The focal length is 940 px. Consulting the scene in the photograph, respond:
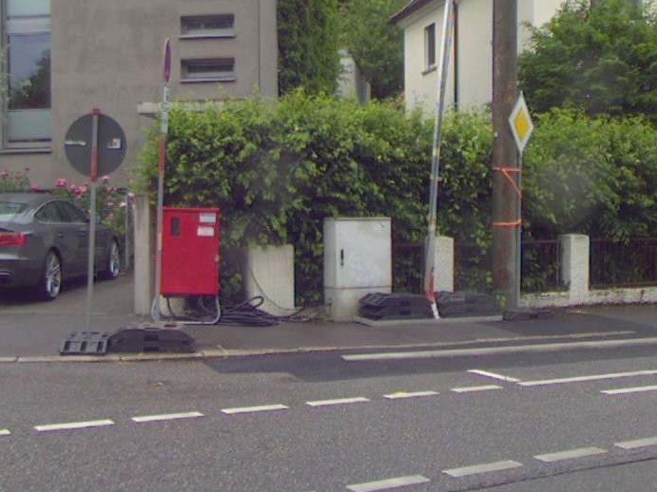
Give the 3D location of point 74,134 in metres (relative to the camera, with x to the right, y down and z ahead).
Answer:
(-2.44, -1.03, 8.85)

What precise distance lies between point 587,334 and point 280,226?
12.6 ft

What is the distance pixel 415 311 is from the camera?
1137 centimetres

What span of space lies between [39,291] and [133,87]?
7.28 m

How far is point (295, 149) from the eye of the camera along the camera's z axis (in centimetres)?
1147

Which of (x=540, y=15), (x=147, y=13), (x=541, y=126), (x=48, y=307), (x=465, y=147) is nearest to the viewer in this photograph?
(x=48, y=307)

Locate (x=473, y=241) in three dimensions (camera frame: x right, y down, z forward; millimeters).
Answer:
(1990, -57, 13048)

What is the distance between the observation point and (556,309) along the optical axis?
1271 centimetres

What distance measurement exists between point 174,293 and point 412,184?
11.3 ft

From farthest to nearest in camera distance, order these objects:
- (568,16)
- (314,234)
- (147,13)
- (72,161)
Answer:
(568,16) → (147,13) → (314,234) → (72,161)

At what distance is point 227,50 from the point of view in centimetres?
1817

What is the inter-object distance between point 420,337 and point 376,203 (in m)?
2.67

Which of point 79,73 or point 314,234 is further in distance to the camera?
point 79,73

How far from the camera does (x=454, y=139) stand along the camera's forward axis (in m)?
12.7

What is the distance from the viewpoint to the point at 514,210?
1323 cm

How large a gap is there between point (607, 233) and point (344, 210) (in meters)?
4.47

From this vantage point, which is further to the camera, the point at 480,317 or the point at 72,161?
the point at 480,317

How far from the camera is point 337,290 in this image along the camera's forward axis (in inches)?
449

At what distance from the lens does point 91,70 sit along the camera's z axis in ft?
60.7

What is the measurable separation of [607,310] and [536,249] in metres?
1.62

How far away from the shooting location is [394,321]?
11.0m

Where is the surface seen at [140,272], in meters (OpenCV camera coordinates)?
(-2.27, 0.30, 11.17)
